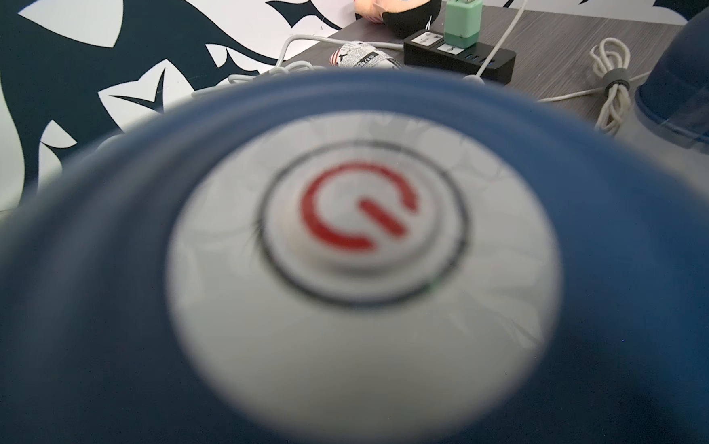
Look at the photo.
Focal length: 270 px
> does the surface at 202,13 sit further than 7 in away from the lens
Yes.
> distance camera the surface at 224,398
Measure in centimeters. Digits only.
11.0
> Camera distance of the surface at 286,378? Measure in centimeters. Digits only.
9.9
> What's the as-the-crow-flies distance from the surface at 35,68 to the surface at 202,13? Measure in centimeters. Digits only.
22.8
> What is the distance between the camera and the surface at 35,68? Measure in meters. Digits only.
0.344
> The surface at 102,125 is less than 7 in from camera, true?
No.
